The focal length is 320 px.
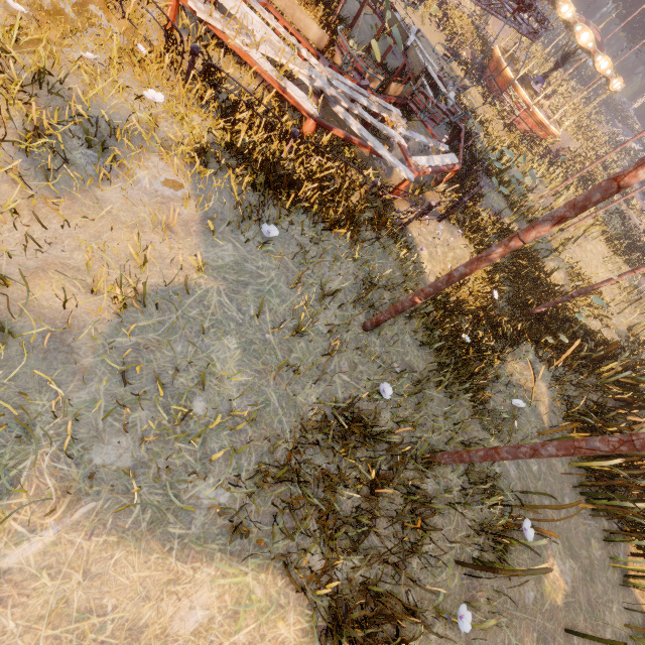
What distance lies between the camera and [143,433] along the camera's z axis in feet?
10.1

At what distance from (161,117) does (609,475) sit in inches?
441

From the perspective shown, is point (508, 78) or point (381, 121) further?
point (508, 78)

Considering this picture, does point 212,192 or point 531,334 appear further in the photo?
point 531,334

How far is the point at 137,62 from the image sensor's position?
5.36m

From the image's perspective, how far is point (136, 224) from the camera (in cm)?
374

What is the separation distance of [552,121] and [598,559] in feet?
93.0

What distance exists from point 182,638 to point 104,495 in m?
1.32

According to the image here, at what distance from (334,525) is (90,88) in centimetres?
644

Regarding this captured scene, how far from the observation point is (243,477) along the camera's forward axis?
3.30 meters

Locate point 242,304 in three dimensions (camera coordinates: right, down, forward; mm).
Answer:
(-1044, -230, 4203)

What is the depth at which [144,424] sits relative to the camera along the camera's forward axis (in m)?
3.11

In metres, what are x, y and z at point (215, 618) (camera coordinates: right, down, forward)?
(-0.92, 2.53, 2.76)

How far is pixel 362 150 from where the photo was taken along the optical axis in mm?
9836

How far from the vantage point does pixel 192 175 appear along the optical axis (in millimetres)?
4801

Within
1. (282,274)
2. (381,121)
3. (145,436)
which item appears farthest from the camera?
(381,121)

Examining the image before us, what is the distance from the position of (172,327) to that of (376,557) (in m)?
3.34

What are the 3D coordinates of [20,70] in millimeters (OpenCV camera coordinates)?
(-3897, -3260, 4164)

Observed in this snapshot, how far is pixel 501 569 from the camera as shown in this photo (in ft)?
12.4

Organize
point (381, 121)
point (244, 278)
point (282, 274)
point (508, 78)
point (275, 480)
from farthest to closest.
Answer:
point (508, 78)
point (381, 121)
point (282, 274)
point (244, 278)
point (275, 480)

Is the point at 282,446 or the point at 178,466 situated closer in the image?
the point at 178,466

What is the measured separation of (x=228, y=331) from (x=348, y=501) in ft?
8.05

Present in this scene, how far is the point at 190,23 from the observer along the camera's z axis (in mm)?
6738
